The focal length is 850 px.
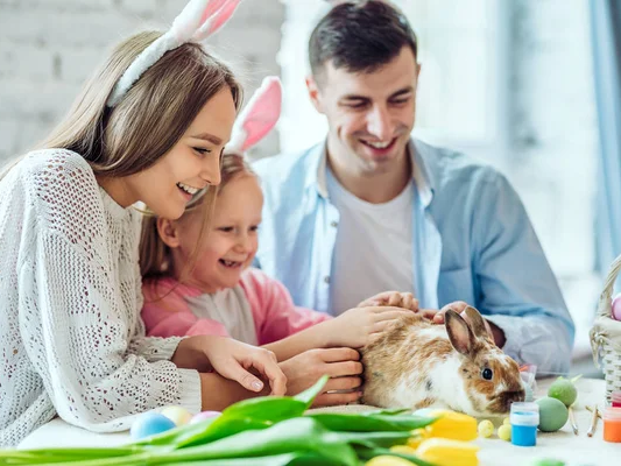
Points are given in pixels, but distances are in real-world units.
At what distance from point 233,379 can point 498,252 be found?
90 centimetres

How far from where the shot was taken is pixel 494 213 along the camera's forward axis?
2.01 metres

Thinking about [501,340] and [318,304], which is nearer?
[501,340]

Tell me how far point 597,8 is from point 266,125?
1.54m

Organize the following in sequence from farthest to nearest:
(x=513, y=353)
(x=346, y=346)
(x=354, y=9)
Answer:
(x=354, y=9)
(x=513, y=353)
(x=346, y=346)

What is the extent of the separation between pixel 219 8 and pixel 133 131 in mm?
264

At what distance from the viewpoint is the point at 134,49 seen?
1.42 m

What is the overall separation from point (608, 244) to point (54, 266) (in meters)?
2.15

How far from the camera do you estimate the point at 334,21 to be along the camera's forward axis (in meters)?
2.00

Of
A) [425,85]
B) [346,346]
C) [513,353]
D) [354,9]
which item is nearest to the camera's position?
[346,346]

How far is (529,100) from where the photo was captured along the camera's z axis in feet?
10.4

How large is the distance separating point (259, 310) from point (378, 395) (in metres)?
0.59

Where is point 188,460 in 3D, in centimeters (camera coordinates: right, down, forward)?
(-12, 22, 81)

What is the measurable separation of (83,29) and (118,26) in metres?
0.09

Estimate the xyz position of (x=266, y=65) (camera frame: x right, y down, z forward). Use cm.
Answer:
(-12, -46, 235)

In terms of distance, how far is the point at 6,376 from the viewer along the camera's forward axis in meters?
1.25

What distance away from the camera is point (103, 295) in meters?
1.23

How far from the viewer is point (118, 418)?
1.17m

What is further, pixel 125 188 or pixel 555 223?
pixel 555 223

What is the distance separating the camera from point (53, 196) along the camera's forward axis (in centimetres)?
122

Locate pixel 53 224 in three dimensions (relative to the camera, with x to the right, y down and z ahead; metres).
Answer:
(-0.37, -0.01, 1.21)

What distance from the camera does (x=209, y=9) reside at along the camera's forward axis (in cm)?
140

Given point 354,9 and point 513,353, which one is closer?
point 513,353
